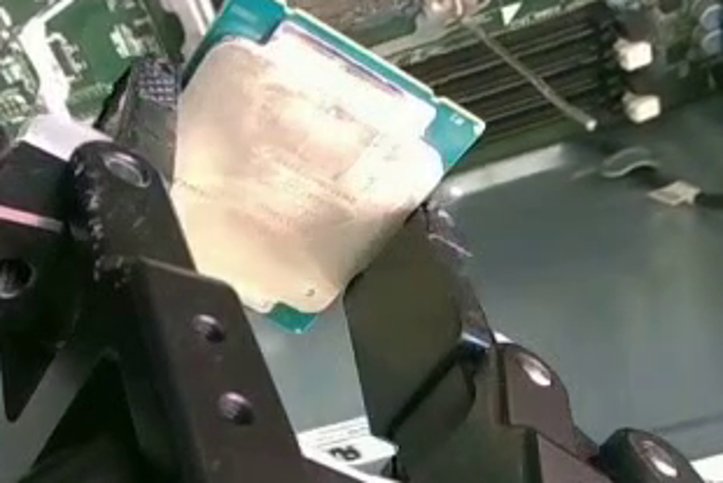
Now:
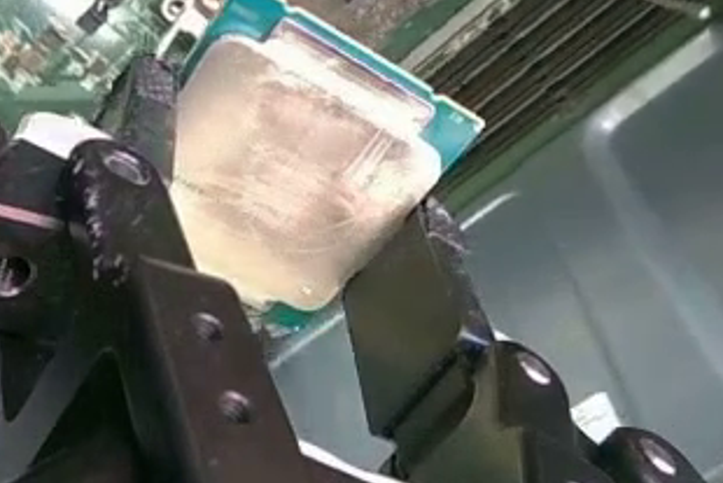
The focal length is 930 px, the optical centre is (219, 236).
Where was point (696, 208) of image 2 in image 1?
[508, 285]
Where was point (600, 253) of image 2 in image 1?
hidden
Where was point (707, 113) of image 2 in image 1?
[539, 212]
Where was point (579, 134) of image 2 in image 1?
hidden
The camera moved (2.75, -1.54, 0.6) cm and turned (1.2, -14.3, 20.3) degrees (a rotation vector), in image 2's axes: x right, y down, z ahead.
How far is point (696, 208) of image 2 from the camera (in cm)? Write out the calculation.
Same point in image 1: (508, 285)
Lens distortion: small
Without the rotation = (508, 285) rotated by (-1.2, 14.3, -20.3) degrees = (788, 151)
Disparity in x = 788 − 696 = 92 px
Pixels from centre = 788 − 219 = 569 px
Depth = (focal length × move right − pixels from centre × move ahead) / disparity = (930 × 2.75 − 569 × 0.6) / 92 = (2557.5 − 341.4) / 92 = 2216.1 / 92 = 24.1 cm
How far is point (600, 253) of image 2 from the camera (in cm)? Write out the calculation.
Same point in image 1: hidden, so can't triangulate
Estimated depth ≈ 26.1 cm
